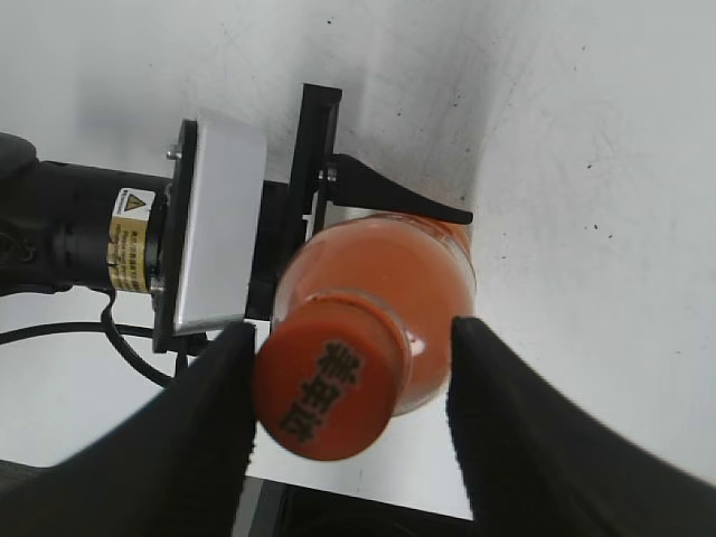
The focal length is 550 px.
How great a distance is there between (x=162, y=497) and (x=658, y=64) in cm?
33.3

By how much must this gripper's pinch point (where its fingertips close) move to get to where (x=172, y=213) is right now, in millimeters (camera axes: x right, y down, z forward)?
(-60, -37, 59)

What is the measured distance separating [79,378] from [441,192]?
10.94 inches

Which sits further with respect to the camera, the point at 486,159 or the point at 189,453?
the point at 486,159

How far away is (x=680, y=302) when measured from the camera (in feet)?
1.044

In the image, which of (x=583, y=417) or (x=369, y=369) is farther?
(x=369, y=369)

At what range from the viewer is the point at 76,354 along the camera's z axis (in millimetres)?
382

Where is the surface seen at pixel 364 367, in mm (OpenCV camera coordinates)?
(1, 23, 107)

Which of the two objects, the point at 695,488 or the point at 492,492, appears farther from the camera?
the point at 492,492

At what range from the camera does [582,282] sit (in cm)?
32.5

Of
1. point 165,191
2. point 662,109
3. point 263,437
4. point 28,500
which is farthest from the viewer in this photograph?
point 263,437

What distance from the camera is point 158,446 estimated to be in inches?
2.89

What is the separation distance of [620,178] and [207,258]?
0.245 meters

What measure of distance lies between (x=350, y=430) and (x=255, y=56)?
11.14 inches

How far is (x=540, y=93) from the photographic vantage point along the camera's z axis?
31.6 centimetres

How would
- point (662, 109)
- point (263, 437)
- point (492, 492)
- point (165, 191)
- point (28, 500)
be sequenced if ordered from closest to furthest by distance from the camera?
point (28, 500) → point (492, 492) → point (165, 191) → point (662, 109) → point (263, 437)

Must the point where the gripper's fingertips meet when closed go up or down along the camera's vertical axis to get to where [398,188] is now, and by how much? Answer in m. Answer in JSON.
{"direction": "up", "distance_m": 0.054}

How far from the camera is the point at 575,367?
0.330 meters

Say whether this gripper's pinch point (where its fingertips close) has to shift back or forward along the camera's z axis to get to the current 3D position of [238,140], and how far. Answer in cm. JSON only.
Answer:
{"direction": "forward", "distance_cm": 5.8}

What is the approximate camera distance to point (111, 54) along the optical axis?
1.149 feet

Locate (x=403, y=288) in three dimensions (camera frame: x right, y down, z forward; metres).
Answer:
(0.011, 0.010, 0.144)

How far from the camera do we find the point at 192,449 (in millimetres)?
77

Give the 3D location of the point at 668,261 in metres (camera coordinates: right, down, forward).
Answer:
(0.176, 0.007, 0.317)

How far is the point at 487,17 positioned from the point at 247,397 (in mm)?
279

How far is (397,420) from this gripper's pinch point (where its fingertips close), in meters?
0.246

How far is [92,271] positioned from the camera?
0.248 meters
